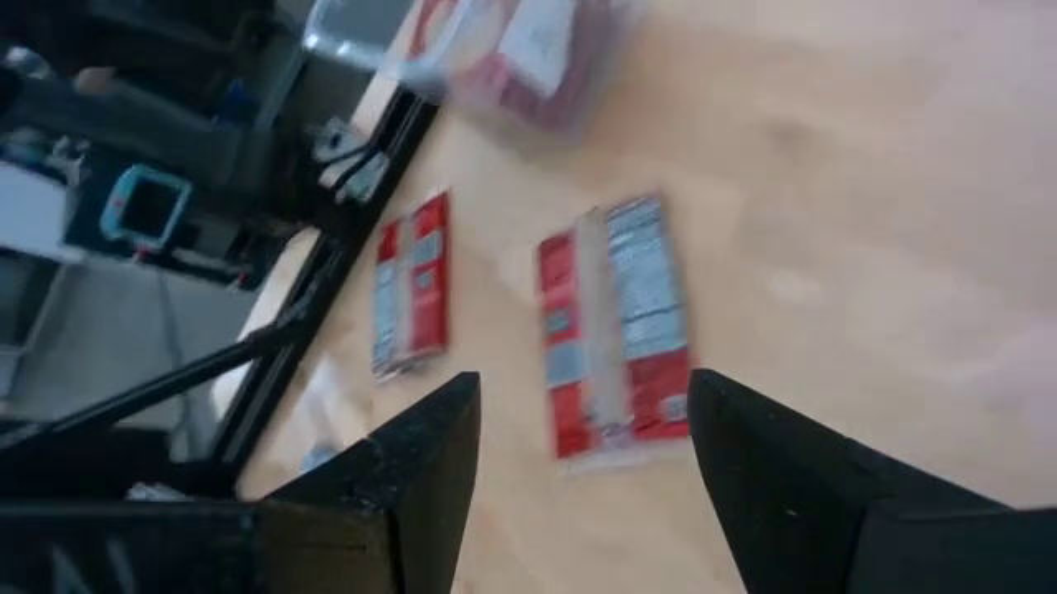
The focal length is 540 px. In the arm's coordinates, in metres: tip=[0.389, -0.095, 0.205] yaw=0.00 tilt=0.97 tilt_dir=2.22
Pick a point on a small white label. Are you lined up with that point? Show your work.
Small white label: pixel (534, 47)
Spot straight below the gripper: (841, 453)
Error right in the picture ≈ -0.116 m
Error up in the picture ≈ 0.262 m
Picture right, in the arm's axes = (cos(yaw), sin(yaw)) = (cos(0.00), sin(0.00)) = (1.000, 0.000)
Picture up, in the arm's axes = (-sin(yaw), cos(yaw)) = (0.000, 1.000)
Move = error right × picture right + error up × picture up = -0.116 × (1.000, 0.000) + 0.262 × (0.000, 1.000) = (-0.116, 0.262) m
Goal = tip + move = (0.389, -0.095) + (-0.116, 0.262) = (0.273, 0.167) m
Length of the move = √((-0.116)² + 0.262²) = 0.287 m
Lined up (within 0.02 m)? 0.287 ≥ 0.02, so no
